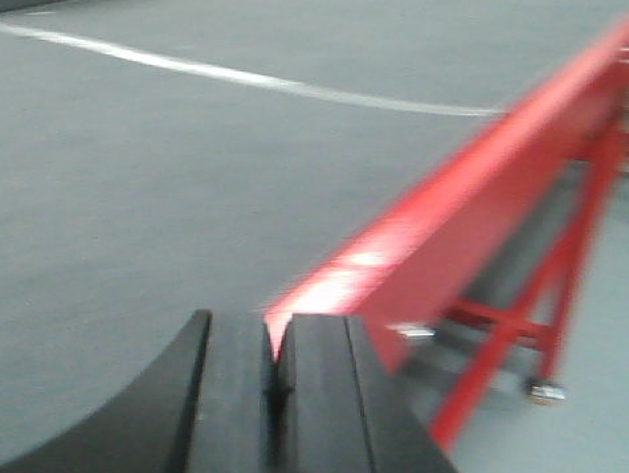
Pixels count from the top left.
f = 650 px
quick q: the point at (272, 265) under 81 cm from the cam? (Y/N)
Y
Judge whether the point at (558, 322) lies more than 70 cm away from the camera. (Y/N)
Y
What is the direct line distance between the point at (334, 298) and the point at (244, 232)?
10.3 cm
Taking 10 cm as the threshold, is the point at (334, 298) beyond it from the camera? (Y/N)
Y
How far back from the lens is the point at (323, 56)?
80.1 cm
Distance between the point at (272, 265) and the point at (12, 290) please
14.5 cm
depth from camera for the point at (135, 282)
36.5 cm
